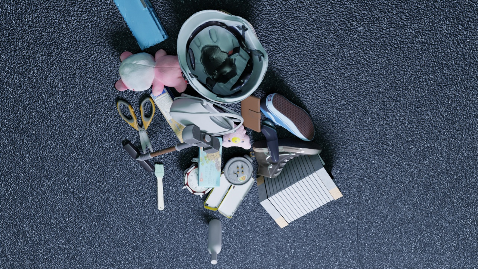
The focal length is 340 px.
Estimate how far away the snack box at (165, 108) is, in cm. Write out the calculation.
Edges: (151, 93), (181, 142)
Actual size across the line of sight ≈ 19.0 cm
Size in the image = √((181 - 151)² + (142 - 93)²) = 57 px
Depth = focal length × actual size / size in the image = 340 × 19.0 / 57 = 113.3 cm
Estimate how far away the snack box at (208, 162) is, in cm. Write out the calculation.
Edges: (214, 136), (213, 187)
Actual size across the line of sight ≈ 17.4 cm
Size in the image = √((214 - 213)² + (187 - 136)²) = 51 px
Depth = focal length × actual size / size in the image = 340 × 17.4 / 51 = 116.0 cm
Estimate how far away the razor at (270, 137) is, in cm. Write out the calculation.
Edges: (264, 120), (278, 160)
Actual size across the line of sight ≈ 14.1 cm
Size in the image = √((278 - 264)² + (160 - 120)²) = 42 px
Depth = focal length × actual size / size in the image = 340 × 14.1 / 42 = 114.1 cm
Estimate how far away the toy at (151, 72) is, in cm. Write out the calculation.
Edges: (114, 85), (185, 80)
Actual size across the line of sight ≈ 21.3 cm
Size in the image = √((185 - 114)² + (85 - 80)²) = 71 px
Depth = focal length × actual size / size in the image = 340 × 21.3 / 71 = 102.0 cm
